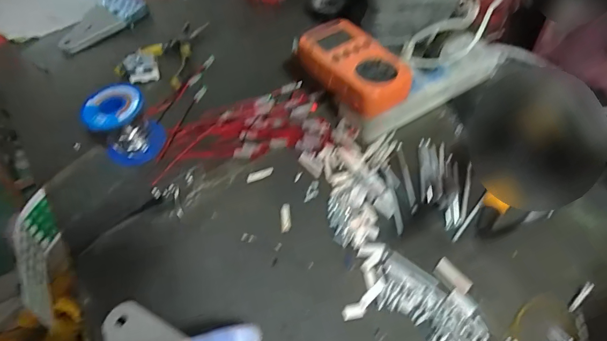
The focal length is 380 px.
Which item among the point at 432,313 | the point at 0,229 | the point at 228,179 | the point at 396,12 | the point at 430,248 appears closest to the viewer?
the point at 432,313

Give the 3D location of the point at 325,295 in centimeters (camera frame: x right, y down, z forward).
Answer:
(1.8, 10.3, 31.2)

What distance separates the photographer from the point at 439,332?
0.288 metres

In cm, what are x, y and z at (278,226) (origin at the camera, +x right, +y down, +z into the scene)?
(-2.3, 5.2, 35.0)

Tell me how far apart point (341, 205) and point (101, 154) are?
26.3 centimetres

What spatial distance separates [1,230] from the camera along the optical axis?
1298 mm

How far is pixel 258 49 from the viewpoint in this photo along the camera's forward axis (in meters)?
0.595

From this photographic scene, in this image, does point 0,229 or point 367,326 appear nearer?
point 367,326

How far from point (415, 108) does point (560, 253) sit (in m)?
0.197

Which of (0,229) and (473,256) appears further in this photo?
(0,229)

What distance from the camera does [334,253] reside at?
0.333 m

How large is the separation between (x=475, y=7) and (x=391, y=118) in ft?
0.601

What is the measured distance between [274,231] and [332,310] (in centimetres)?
8.7

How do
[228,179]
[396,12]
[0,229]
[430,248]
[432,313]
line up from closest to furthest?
[432,313], [430,248], [228,179], [396,12], [0,229]

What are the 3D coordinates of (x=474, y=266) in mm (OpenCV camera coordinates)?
(145, 81, 320)

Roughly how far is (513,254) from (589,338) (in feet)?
0.247

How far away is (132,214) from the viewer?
37.1cm

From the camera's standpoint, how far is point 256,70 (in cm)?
63.6

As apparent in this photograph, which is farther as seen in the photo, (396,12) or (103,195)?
(396,12)

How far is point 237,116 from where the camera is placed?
44.2 cm

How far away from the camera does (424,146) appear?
0.401 metres

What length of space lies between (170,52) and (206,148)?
0.630 feet

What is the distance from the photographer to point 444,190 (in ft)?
1.190
